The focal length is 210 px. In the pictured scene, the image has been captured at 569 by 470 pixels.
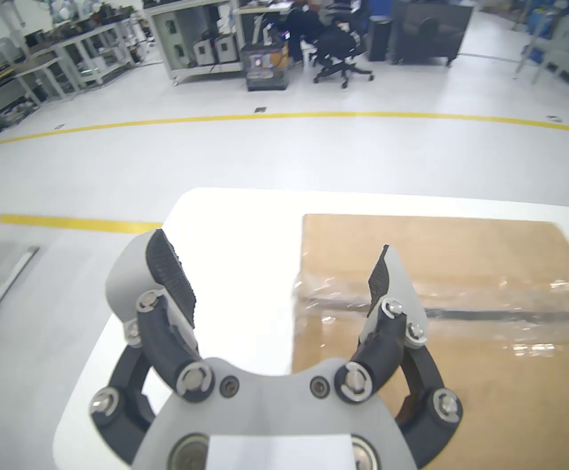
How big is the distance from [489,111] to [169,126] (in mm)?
3103

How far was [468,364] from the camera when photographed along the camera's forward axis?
16.1 centimetres

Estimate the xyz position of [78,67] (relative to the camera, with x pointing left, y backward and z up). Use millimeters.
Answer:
(3178, -3021, 2697)

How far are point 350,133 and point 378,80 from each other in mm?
1176

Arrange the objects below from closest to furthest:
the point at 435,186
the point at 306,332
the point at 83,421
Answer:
the point at 306,332 < the point at 83,421 < the point at 435,186

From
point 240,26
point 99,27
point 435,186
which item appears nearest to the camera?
point 435,186

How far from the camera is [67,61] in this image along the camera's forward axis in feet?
9.41

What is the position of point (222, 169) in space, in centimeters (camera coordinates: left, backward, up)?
(42.1, -162.5, 51.9)

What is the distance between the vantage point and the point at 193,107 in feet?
7.55

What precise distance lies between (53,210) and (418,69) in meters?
4.01

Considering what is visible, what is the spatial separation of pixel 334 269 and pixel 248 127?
6.702 ft

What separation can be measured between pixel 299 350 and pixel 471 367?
0.14 metres

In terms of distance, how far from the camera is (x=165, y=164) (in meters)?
1.73

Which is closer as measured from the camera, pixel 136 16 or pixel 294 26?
pixel 294 26

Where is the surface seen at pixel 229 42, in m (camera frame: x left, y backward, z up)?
(0.567, -2.391, 2.305)

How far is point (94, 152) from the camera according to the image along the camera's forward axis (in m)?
1.96

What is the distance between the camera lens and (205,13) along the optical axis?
7.867 ft

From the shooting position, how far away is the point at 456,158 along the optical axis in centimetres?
146.3

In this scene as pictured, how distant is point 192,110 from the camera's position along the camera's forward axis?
2253 millimetres

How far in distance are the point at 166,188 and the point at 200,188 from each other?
1.16m

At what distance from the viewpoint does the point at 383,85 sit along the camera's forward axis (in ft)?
7.26

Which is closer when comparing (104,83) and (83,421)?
(83,421)

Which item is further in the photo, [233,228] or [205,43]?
[205,43]
